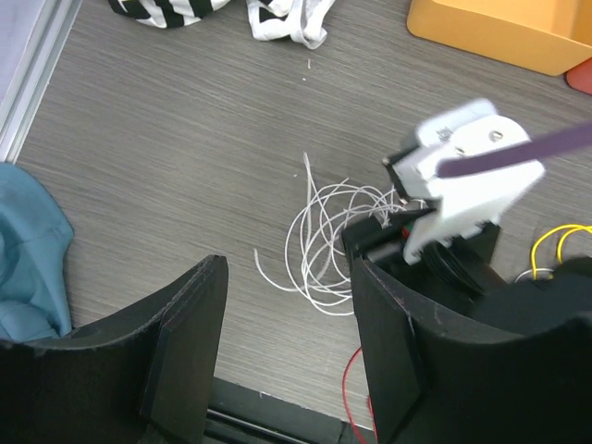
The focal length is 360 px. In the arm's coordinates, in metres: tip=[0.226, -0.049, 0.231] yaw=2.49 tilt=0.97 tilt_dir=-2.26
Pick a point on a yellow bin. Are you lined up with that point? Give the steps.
Yellow bin: pixel (543, 36)
Where the gripper would land if it went straight down: (278, 262)
Error right in the picture ≈ 0.243 m
Error up in the picture ≈ 0.208 m
Picture right, in the arm's axes = (cos(yaw), sin(yaw)) = (cos(2.49), sin(2.49)) = (-0.795, 0.606)
Picture up, in the arm's axes = (-sin(yaw), cos(yaw)) = (-0.606, -0.795)
Move = error right × picture right + error up × picture up = 0.243 × (-0.795, 0.606) + 0.208 × (-0.606, -0.795) = (-0.319, -0.018) m
Target = tip + move = (0.226, -0.049) + (-0.319, -0.018) = (-0.093, -0.067) m
Length of the move = √((-0.319)² + (-0.018)²) = 0.320 m
Lined up (within 0.02 m)? 0.320 ≥ 0.02, so no
